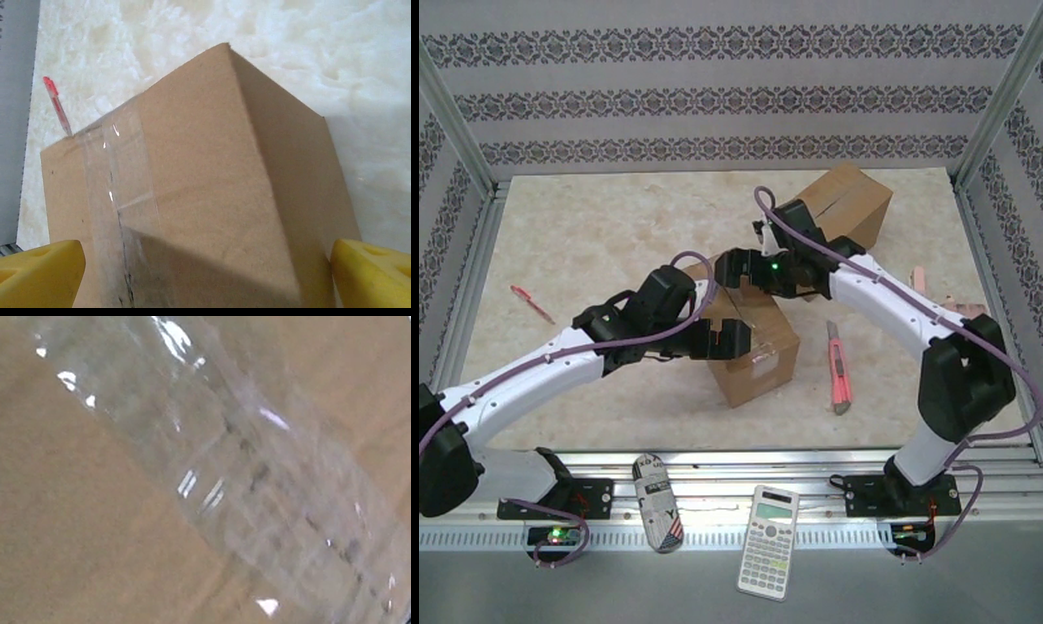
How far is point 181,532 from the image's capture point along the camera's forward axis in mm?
97

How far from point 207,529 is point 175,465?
1.4 cm

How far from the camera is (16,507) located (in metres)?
0.079

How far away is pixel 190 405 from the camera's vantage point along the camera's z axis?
0.101 m

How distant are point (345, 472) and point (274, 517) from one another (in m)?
0.028

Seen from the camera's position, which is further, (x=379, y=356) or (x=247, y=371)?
(x=379, y=356)

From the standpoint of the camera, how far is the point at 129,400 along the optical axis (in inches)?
3.64

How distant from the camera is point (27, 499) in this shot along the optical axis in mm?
80

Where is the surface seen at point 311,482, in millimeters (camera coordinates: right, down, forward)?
(24, 3, 121)

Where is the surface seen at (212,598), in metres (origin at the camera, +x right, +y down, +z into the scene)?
(0.001, 0.024, 0.100)

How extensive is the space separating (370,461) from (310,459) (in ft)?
0.075

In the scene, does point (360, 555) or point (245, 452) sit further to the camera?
point (360, 555)

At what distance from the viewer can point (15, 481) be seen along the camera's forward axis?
0.079m

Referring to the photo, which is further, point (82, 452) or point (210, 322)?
point (210, 322)

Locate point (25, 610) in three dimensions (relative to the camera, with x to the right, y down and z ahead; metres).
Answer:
(-0.027, 0.021, 0.079)

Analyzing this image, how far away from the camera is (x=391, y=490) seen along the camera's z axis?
139mm

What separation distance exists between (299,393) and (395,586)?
56mm

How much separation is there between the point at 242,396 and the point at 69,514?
4.5 cm

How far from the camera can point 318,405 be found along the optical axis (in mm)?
126

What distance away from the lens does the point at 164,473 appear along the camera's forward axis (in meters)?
0.096

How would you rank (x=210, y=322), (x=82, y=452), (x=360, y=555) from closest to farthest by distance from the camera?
(x=82, y=452) < (x=210, y=322) < (x=360, y=555)

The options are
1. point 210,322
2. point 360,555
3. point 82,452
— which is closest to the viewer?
point 82,452

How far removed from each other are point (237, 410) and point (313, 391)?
0.99 inches
